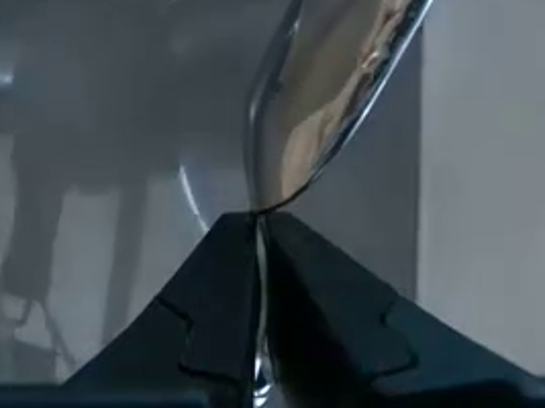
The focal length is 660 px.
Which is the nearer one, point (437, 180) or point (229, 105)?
point (229, 105)

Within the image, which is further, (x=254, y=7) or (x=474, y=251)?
(x=474, y=251)

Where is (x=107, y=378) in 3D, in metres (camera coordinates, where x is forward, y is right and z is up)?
(0.059, -0.015, -0.015)

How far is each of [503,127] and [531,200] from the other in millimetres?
26

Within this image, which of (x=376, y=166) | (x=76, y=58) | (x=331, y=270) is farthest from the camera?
(x=376, y=166)

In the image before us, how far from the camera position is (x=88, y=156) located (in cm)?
16.5

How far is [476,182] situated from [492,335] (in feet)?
0.167

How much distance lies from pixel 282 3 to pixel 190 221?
0.062 m

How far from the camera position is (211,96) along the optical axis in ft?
0.560

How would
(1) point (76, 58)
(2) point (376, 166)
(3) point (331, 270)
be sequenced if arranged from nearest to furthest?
(3) point (331, 270), (1) point (76, 58), (2) point (376, 166)

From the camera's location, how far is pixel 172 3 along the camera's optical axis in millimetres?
161

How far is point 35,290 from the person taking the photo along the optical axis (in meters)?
0.170

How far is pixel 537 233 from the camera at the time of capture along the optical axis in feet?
0.709

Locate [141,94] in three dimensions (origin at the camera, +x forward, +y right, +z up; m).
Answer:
(0.165, -0.033, 0.028)

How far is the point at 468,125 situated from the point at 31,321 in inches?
5.24

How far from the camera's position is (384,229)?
0.648 feet

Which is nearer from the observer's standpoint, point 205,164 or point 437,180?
point 205,164

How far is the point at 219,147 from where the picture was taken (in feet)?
0.574

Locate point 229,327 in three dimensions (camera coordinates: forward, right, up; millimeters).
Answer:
(70, -5, -13)

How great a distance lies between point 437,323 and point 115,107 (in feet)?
0.373

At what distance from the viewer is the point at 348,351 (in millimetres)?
67

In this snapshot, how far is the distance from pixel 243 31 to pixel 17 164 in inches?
2.62

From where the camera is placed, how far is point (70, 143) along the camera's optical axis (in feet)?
0.534
